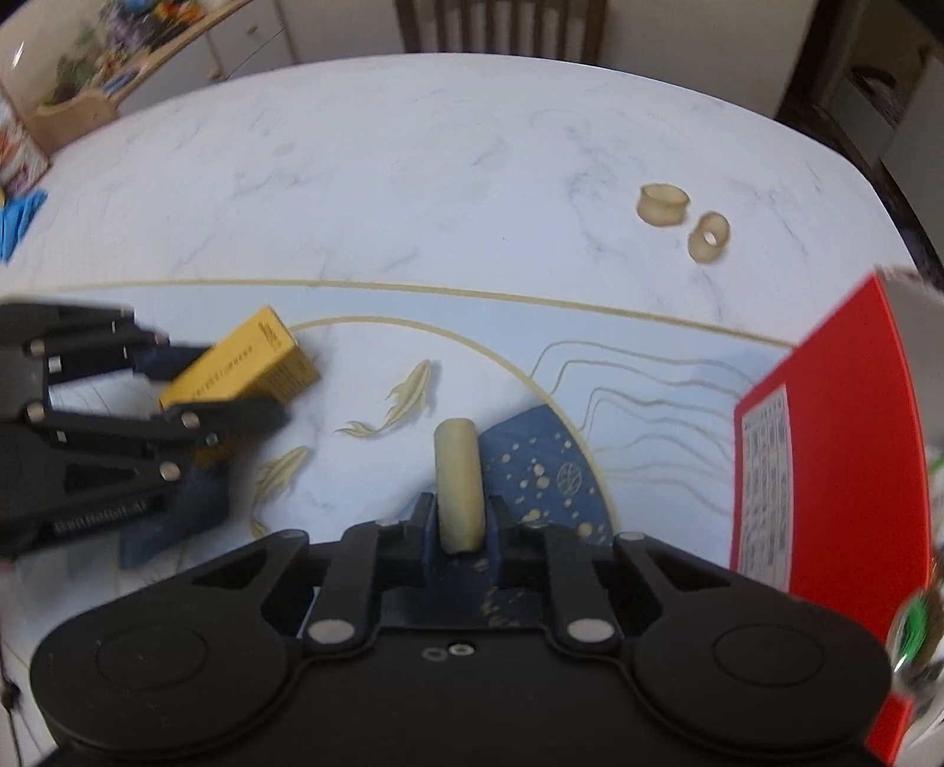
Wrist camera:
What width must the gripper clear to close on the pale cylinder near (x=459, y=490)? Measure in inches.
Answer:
0.6 inches.
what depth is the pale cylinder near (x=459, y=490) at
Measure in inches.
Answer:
5.6 inches.
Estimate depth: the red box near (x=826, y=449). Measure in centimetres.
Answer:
10.6 centimetres.
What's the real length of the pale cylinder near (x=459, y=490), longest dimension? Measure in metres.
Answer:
0.047 metres.
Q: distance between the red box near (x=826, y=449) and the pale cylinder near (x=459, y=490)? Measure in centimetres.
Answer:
12.5 centimetres.
